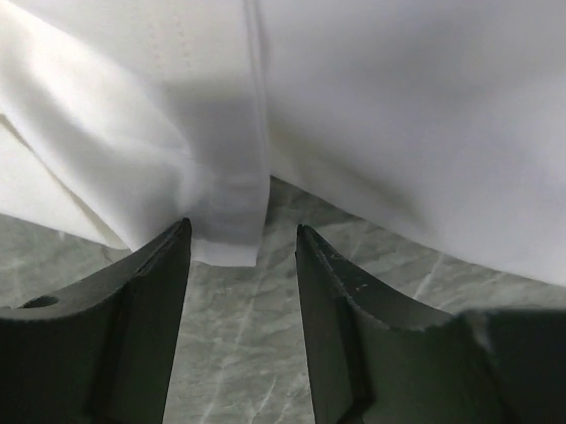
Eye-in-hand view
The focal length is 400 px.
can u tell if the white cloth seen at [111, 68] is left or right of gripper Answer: left
